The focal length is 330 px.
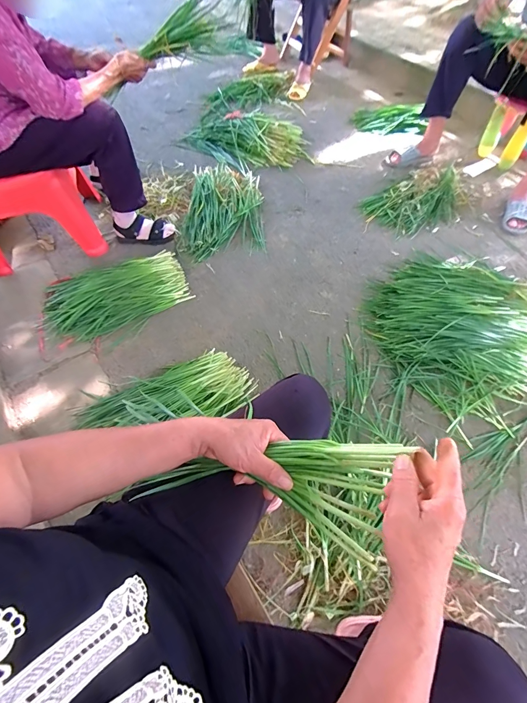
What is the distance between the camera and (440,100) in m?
1.353

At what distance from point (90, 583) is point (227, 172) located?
1.497 m

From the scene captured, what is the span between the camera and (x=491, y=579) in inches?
27.98

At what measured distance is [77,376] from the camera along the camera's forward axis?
0.979 m

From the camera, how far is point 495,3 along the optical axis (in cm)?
100.3

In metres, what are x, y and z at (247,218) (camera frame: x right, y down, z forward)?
(-0.062, -0.525, 1.289)

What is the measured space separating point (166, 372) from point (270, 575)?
584mm

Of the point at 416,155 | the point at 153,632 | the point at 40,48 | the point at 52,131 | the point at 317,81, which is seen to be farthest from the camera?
the point at 317,81

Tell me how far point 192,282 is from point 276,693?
1031 mm

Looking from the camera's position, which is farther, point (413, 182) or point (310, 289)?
point (413, 182)

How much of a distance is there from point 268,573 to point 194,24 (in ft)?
4.831

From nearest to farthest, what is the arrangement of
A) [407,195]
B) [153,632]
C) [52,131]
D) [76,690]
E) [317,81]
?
[76,690], [153,632], [52,131], [407,195], [317,81]

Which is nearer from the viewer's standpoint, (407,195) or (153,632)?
(153,632)

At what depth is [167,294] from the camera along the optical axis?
1.103 m

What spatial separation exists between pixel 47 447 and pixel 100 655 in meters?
0.201

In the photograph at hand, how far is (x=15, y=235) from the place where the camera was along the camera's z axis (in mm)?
1277

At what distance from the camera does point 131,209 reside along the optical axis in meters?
1.180

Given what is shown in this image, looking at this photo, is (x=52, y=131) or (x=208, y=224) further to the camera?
(x=208, y=224)

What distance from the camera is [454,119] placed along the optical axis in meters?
1.791

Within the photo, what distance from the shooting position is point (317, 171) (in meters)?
1.514

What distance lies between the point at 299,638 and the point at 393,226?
1.328 m

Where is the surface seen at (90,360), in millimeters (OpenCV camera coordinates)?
(-534, 27, 1004)

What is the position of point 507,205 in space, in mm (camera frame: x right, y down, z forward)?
(1024, -612, 1368)
